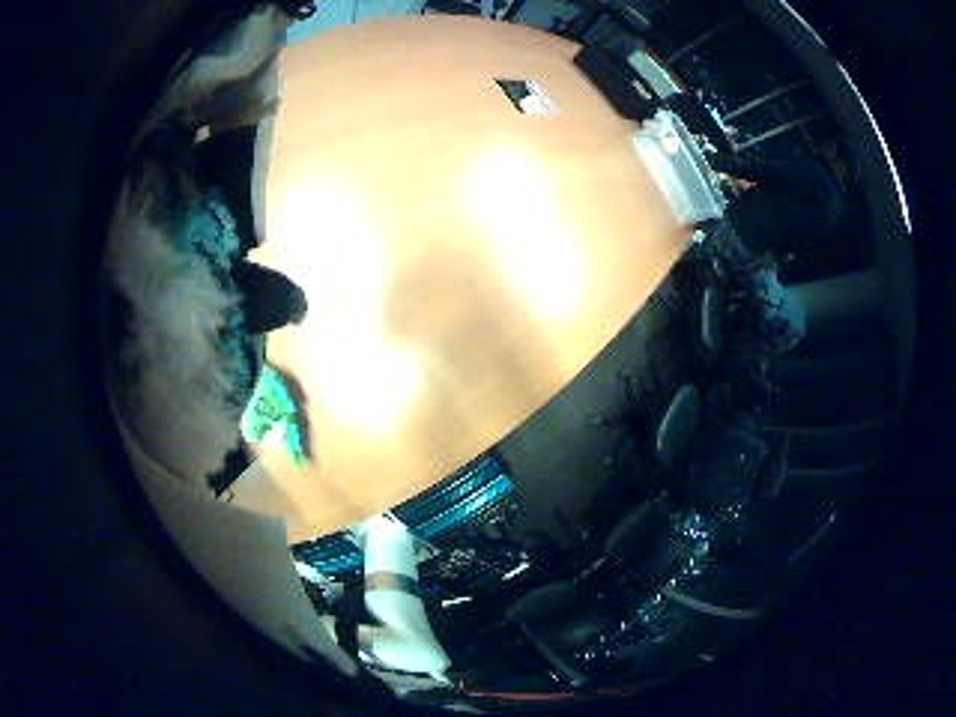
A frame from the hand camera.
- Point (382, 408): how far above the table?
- Its height is 0.000 m.
